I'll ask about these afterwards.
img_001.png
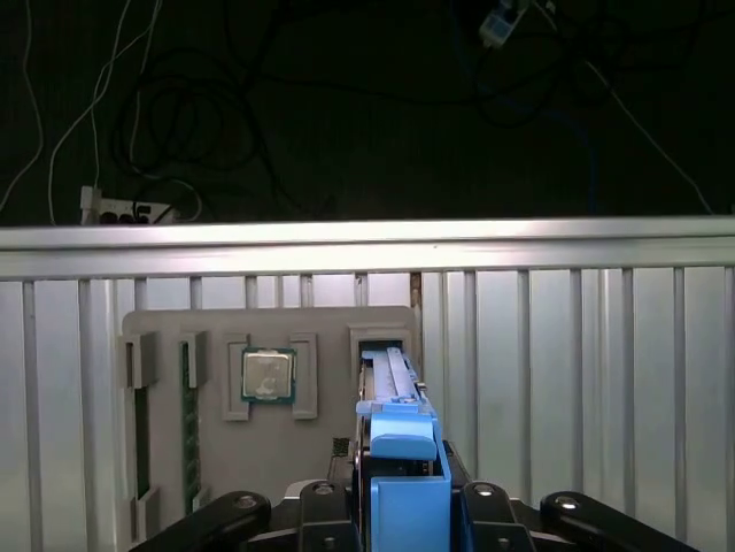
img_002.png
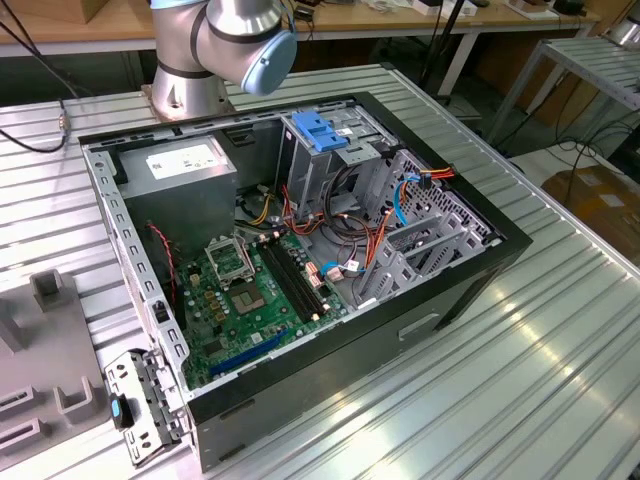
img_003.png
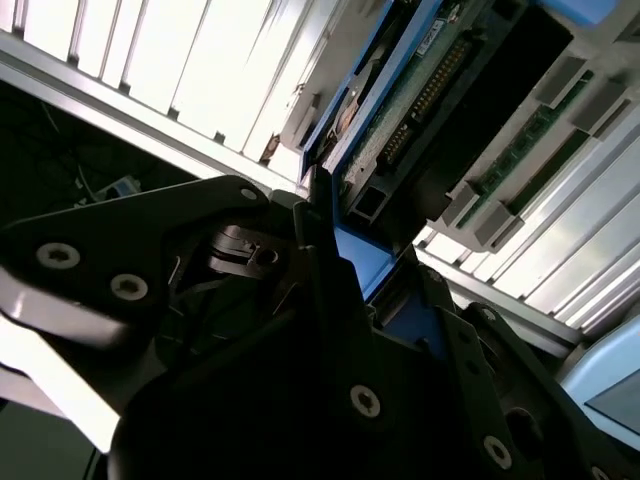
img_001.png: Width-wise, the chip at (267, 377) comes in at 4 cm.
